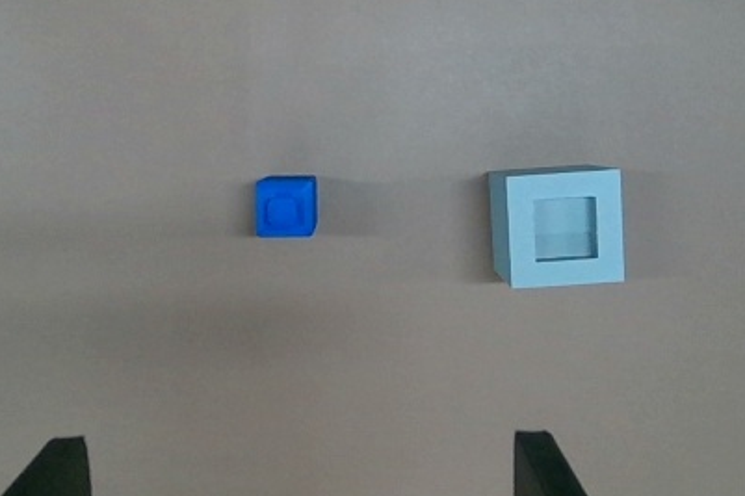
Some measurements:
What forward distance along the approach axis separates the fingertips from the small bright-blue plastic block at (285, 199)?

~42.1 cm

Give the horizontal offset in the image from the fingertips to the small bright-blue plastic block at (285, 199).

4.8 cm left

